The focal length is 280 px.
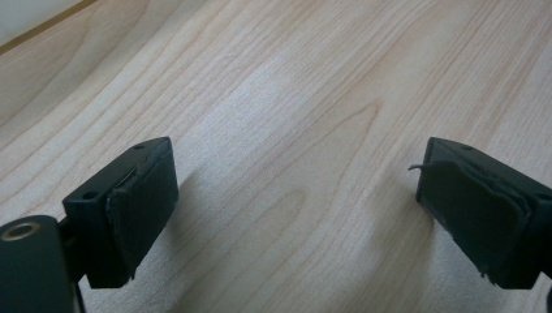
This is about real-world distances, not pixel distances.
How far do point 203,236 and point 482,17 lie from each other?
0.161 meters

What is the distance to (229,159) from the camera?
0.105 metres

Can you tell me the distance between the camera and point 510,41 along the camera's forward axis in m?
0.129

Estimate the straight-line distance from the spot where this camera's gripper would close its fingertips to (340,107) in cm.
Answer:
2.7

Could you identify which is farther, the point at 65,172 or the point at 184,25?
the point at 184,25

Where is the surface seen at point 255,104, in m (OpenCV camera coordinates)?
(-0.008, -0.021, 0.115)

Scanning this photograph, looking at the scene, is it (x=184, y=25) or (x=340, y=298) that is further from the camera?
(x=184, y=25)

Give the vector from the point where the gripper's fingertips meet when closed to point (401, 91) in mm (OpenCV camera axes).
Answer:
(42, -29, 6)

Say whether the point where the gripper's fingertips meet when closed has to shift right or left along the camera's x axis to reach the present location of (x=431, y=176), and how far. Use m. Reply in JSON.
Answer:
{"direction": "right", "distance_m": 0.036}

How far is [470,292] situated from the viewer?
8.6 cm

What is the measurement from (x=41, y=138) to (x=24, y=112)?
0.016 meters

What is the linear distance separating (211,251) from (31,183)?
0.071 metres

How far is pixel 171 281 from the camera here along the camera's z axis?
88 millimetres

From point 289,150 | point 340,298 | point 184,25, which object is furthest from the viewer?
point 184,25

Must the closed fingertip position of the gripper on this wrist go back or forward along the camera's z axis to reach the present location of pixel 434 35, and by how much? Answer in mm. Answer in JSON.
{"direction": "forward", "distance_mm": 19}

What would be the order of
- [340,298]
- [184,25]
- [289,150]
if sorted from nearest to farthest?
1. [340,298]
2. [289,150]
3. [184,25]

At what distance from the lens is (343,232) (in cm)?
9.4

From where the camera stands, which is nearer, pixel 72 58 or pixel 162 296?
pixel 162 296

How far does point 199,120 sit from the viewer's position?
0.112 metres

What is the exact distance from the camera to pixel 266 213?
0.097 metres

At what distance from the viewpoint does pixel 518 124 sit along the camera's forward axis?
11.1 centimetres

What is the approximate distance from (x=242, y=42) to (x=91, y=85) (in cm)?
6.7

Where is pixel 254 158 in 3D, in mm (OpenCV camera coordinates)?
(-8, 1, 105)

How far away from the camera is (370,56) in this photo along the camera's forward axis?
125 mm

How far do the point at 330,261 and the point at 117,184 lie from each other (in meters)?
0.065

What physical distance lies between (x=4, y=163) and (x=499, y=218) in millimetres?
155

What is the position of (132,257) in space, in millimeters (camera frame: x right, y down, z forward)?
(-34, 24, 66)
